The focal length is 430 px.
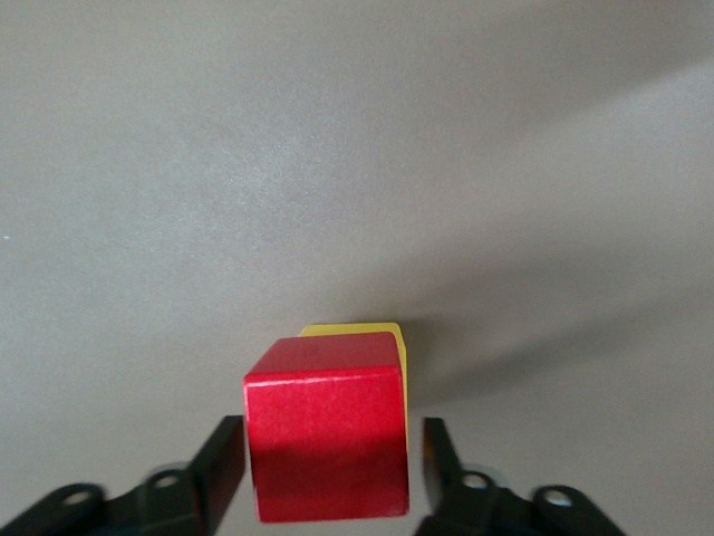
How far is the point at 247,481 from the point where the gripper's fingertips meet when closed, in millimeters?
106

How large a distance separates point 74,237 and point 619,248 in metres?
0.285

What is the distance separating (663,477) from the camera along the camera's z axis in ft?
0.761

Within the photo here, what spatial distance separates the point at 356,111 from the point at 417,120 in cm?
3.1

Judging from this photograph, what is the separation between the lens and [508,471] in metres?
0.234

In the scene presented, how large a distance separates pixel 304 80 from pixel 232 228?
8.3 cm

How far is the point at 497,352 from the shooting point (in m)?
0.227

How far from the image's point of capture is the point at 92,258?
0.229 meters

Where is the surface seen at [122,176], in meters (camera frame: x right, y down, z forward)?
(-0.124, -0.050, 0.223)

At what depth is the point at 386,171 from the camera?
0.219 meters

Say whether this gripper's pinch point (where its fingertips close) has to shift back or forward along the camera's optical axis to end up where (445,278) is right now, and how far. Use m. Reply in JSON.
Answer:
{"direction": "forward", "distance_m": 0.059}

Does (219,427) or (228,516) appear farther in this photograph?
(228,516)

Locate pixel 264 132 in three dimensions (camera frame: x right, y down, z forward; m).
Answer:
(-0.048, -0.071, 0.219)

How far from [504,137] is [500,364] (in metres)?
0.116

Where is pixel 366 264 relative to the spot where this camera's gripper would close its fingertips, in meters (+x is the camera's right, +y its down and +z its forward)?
(0.013, -0.067, 0.060)

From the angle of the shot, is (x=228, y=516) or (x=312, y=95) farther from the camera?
(x=228, y=516)

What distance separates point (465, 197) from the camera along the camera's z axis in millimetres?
219

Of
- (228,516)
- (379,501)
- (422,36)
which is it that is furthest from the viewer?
(228,516)

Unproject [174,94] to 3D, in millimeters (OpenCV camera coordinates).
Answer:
(-94, -91, 218)

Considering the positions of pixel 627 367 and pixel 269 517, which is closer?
pixel 269 517

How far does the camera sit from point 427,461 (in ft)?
0.464

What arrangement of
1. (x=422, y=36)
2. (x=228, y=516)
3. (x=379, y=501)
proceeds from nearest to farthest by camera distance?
1. (x=379, y=501)
2. (x=422, y=36)
3. (x=228, y=516)

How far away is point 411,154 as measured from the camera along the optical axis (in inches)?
8.57

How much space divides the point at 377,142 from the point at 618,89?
12.1 centimetres

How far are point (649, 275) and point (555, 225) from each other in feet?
0.184

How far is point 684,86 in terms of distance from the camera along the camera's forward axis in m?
0.210

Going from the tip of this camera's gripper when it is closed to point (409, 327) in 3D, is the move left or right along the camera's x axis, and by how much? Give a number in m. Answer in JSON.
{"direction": "right", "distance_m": 0.036}
